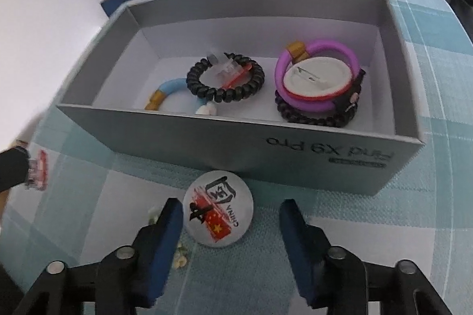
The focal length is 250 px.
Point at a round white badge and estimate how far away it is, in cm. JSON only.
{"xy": [217, 202], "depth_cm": 12.9}
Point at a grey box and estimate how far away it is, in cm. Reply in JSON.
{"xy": [153, 40], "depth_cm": 18.9}
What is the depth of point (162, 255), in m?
0.08
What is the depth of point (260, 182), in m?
0.14
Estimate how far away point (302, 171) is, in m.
0.11
